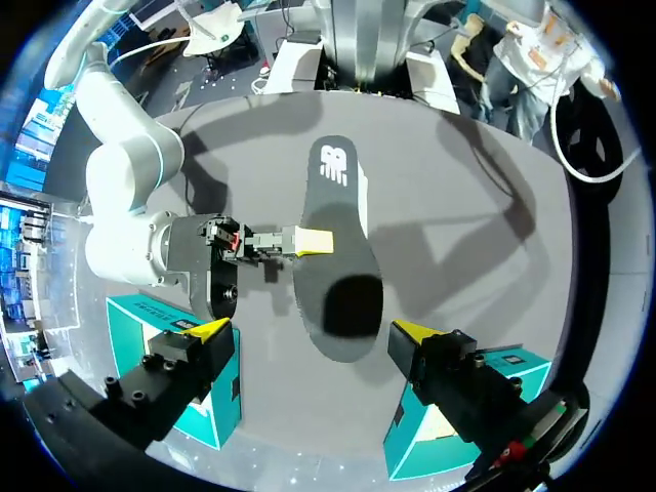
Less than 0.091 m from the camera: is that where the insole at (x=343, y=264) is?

No.

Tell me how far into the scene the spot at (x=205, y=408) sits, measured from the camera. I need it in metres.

About 0.354 m.

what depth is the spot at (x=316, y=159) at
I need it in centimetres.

About 24.8 cm.

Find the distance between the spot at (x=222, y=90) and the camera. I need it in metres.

About 1.384 m.

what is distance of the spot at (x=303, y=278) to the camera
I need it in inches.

About 8.5 in.

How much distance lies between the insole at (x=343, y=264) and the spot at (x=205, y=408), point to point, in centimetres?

About 49.7 cm.

